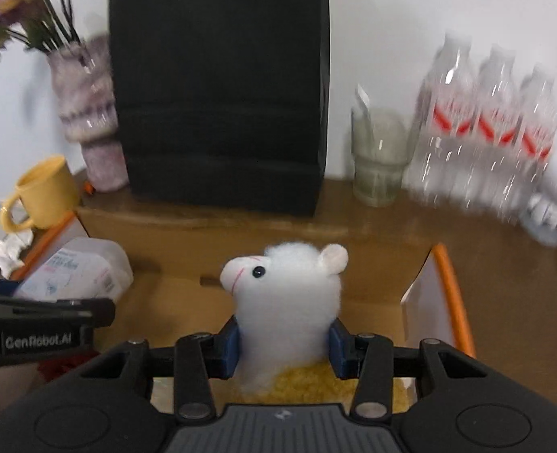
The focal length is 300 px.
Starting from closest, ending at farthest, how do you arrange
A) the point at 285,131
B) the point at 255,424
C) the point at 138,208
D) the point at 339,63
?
the point at 255,424 < the point at 285,131 < the point at 339,63 < the point at 138,208

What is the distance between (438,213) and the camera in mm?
356

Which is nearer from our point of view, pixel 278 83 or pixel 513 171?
pixel 278 83

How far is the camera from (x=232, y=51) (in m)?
0.261

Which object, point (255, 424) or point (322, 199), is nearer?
point (255, 424)

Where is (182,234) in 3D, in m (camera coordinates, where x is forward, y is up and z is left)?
(0.242, -0.006, 0.080)

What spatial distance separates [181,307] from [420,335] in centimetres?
19.9

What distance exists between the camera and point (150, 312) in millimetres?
247

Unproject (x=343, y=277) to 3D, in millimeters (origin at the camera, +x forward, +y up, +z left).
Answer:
(236, -40, -52)

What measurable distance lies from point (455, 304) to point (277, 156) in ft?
0.751

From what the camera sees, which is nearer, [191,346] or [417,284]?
[191,346]

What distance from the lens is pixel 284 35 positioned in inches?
9.32

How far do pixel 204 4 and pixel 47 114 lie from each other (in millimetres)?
527

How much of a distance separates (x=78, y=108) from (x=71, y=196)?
13.6 cm

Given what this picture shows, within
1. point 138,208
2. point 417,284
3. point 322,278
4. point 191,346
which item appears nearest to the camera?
point 191,346

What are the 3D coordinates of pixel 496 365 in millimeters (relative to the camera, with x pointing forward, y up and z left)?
(186, -114, -186)

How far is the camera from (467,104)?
0.903ft

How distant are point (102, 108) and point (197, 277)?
28.0 cm

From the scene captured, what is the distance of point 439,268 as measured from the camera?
0.184 meters

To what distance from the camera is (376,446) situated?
0.135 ft

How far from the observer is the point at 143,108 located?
1.044 feet

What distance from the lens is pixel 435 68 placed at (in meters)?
0.288

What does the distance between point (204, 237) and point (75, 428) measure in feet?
0.668
